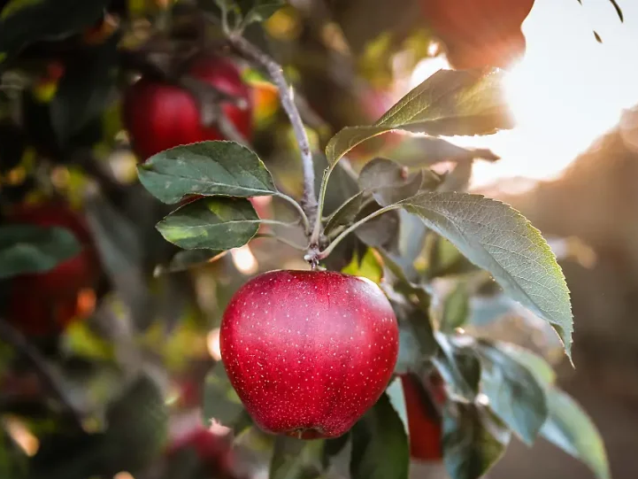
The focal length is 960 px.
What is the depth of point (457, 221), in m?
0.390
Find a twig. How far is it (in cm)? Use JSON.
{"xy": [292, 117], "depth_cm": 43.5}
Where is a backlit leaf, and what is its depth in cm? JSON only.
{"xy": [501, 251], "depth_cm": 38.2}
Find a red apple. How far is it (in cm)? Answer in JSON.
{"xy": [309, 351], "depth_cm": 40.1}
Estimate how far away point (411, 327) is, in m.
0.496
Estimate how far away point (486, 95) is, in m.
0.411
